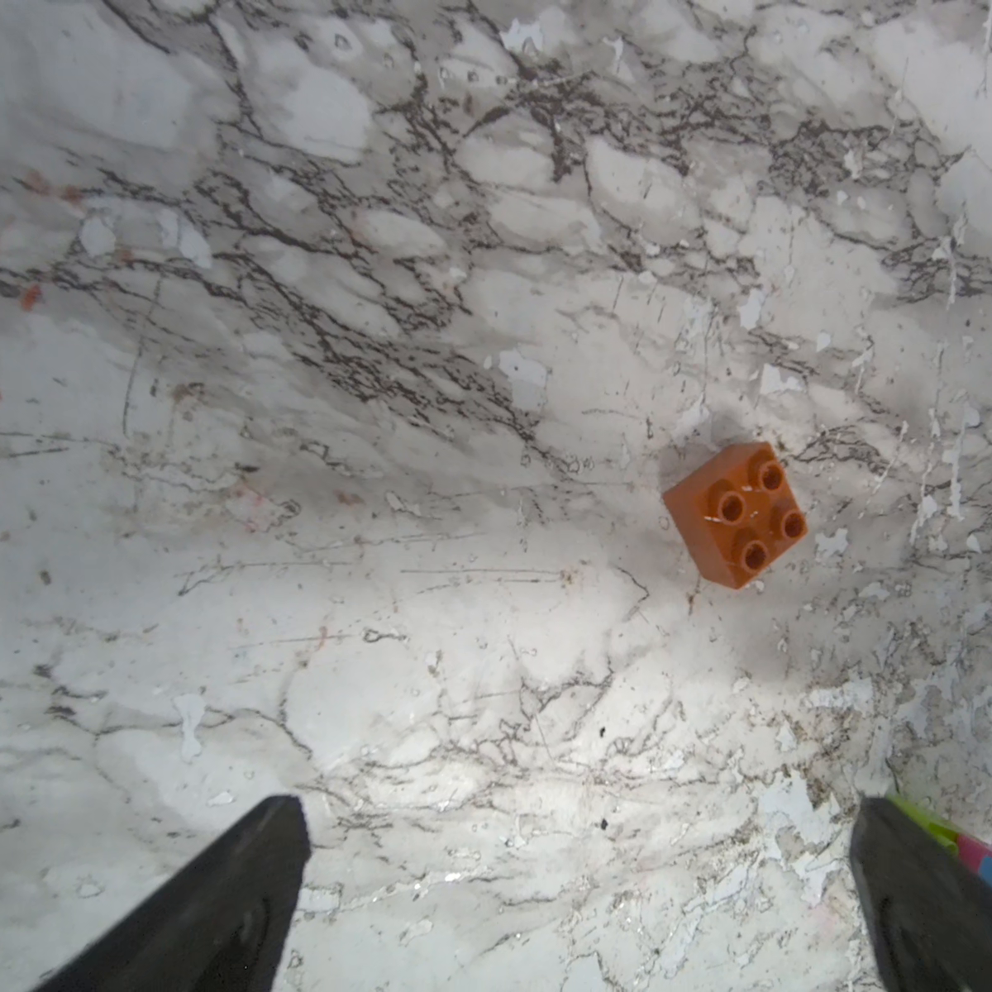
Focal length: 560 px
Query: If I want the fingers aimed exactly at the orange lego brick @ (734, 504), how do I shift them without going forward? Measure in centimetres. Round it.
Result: right by 5; up by 1
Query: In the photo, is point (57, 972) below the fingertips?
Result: yes
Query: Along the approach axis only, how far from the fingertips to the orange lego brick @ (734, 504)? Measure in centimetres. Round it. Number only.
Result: 8
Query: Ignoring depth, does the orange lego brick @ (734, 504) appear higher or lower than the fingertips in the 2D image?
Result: higher
